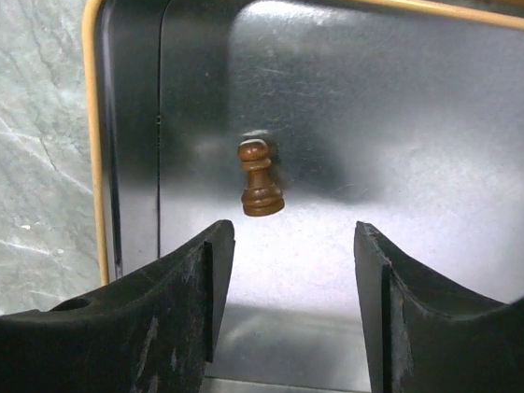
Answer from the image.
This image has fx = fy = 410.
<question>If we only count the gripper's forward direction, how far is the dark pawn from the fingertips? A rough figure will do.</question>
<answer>About 0.02 m along the axis.</answer>
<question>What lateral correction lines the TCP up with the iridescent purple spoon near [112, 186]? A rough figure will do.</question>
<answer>There isn't an iridescent purple spoon in this view.</answer>
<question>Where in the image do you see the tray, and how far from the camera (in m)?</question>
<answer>[96, 144], 0.10 m</answer>
